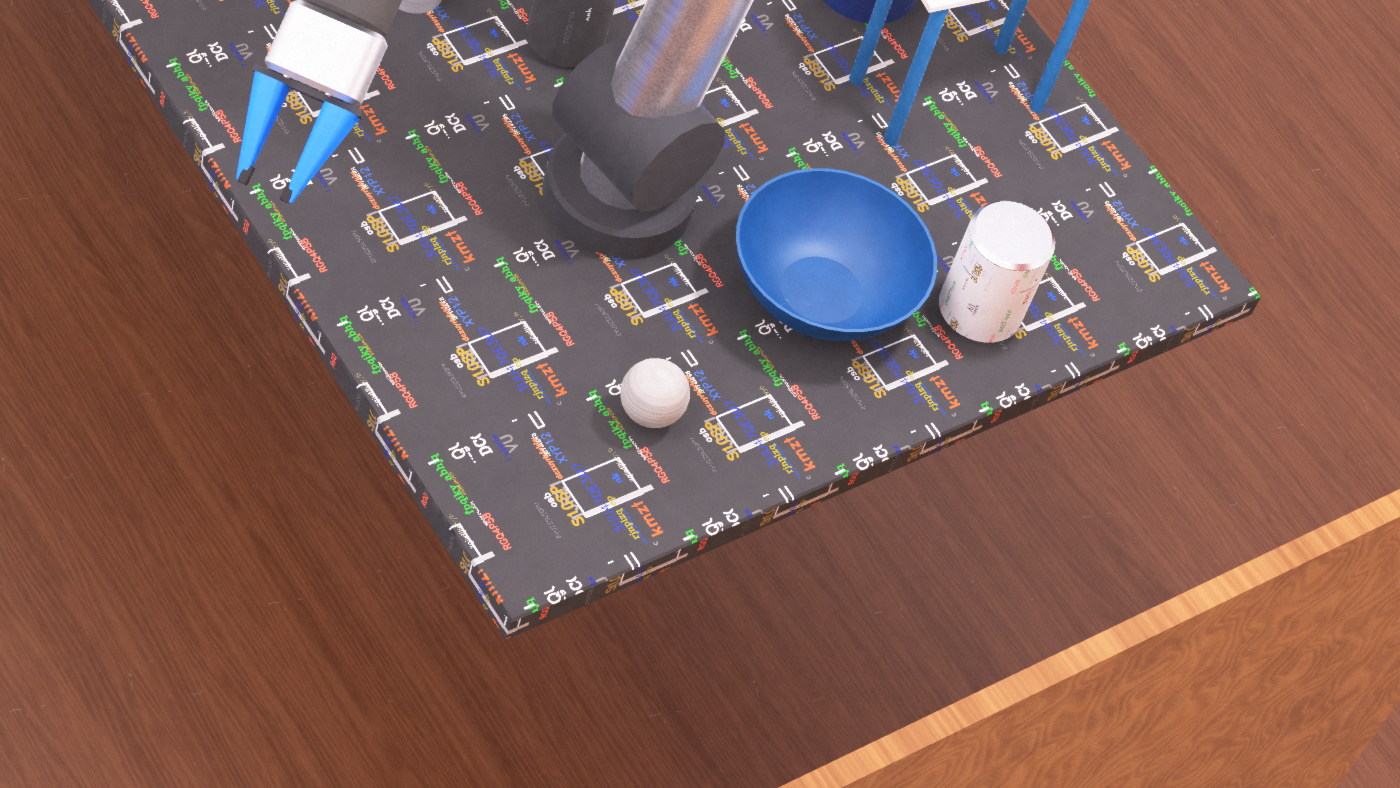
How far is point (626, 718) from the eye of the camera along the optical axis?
130.36 inches

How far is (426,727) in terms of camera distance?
3.260 metres

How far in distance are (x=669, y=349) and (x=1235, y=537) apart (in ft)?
3.337

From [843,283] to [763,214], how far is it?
0.091 meters

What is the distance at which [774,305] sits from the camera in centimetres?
276.6

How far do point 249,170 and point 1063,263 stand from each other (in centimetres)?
80.4

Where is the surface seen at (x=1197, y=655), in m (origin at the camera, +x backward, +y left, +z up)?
(-2.551, -0.378, -0.199)

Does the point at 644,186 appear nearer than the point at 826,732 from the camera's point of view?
Yes

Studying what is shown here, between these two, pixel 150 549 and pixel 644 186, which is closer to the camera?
pixel 644 186

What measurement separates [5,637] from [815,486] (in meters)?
0.917

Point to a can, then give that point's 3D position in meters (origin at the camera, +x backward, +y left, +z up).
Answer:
(996,271), at (-2.783, -0.246, 0.102)

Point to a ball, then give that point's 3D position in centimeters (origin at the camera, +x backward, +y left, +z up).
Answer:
(655, 393), at (-269.9, 3.6, 0.0)

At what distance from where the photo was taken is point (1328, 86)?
4017 mm

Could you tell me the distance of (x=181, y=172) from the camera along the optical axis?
3597 millimetres

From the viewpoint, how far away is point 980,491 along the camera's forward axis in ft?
11.682

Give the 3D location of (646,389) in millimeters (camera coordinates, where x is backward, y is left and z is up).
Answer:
(-2700, 43, 4)

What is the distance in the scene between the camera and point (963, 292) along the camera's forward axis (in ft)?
9.266

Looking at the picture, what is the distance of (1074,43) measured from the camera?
13.039ft

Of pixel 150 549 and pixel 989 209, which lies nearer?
pixel 989 209
